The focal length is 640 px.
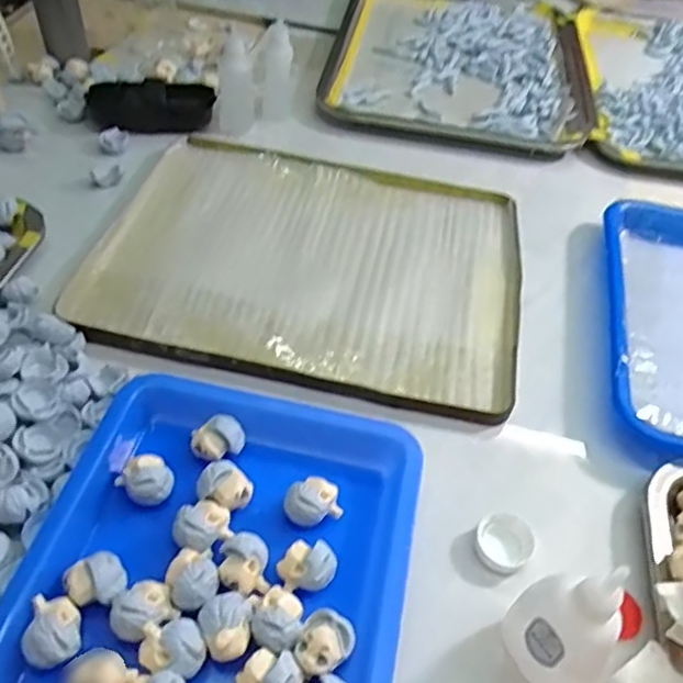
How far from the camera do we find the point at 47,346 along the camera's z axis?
1.239ft

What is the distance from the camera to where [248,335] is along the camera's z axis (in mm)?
421

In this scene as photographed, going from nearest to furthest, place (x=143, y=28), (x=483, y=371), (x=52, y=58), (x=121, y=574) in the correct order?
1. (x=121, y=574)
2. (x=483, y=371)
3. (x=52, y=58)
4. (x=143, y=28)

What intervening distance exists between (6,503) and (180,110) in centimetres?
39.1

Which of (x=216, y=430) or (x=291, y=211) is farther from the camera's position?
(x=291, y=211)

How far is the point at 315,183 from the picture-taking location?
0.55 m

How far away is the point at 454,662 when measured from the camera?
308mm

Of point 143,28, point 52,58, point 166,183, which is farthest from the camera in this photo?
point 143,28

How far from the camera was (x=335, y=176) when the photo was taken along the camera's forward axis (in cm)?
55.5

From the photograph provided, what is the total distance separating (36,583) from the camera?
291 millimetres

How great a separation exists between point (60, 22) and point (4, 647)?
0.56 meters

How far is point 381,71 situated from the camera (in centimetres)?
69.4

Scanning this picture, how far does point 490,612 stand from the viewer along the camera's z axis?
0.32m

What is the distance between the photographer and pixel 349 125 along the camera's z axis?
622 mm

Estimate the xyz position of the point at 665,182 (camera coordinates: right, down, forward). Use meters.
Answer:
(0.307, -0.150, 0.609)

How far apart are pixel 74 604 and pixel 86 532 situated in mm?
36

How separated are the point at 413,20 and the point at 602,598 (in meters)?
0.73

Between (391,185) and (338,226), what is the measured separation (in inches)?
2.92

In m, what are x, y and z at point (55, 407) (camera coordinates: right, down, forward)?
(-0.157, 0.036, 0.353)

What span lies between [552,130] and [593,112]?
0.162 ft

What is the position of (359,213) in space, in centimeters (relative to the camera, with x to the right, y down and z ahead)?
(1.5, -10.4, 52.5)

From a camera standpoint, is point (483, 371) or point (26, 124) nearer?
point (483, 371)

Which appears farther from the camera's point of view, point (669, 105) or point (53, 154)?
point (669, 105)
